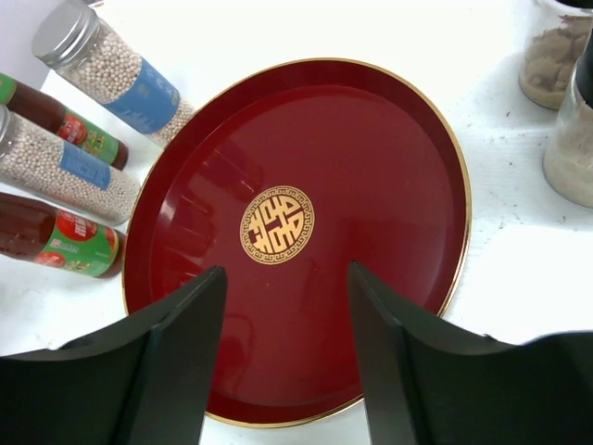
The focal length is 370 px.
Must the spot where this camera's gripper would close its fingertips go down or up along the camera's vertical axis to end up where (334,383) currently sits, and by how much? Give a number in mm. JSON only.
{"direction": "down", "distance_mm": 87}

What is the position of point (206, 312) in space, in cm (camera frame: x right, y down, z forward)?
(-3.0, 2.8, 11.7)

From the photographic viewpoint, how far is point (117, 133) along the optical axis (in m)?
0.460

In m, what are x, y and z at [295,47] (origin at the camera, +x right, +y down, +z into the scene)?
(-0.003, -0.185, 0.376)

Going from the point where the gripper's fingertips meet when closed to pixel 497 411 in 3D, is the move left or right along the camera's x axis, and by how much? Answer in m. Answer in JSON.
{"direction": "right", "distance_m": 0.030}

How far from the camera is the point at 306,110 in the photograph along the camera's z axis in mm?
334

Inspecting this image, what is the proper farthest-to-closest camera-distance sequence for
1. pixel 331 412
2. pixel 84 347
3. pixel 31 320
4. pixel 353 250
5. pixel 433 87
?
pixel 31 320 > pixel 433 87 > pixel 353 250 > pixel 331 412 > pixel 84 347

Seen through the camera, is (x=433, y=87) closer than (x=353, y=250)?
No

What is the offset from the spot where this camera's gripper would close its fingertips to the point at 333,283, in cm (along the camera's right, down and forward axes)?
(3.1, 2.3, 12.0)

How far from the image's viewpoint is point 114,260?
365 mm

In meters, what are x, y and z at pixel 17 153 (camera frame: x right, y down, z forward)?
(-0.230, -0.059, 0.295)

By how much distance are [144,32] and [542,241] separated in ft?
1.830

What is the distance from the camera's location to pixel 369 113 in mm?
305

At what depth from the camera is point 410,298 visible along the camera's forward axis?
0.241 meters

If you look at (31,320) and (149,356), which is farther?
(31,320)

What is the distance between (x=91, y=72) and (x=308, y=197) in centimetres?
20.5

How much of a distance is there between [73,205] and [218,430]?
249 millimetres

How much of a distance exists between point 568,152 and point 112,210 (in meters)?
0.388

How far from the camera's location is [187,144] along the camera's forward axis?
14.66 inches

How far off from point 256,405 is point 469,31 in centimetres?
33.9

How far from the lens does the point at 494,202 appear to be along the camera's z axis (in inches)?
9.61

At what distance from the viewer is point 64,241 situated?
317 mm

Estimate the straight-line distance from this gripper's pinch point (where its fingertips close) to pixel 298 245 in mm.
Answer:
143

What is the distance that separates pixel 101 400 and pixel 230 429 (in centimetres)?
24.9

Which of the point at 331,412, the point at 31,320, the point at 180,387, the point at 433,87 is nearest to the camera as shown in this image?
the point at 180,387

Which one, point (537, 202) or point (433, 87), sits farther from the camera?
point (433, 87)

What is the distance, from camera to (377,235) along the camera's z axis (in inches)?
10.51
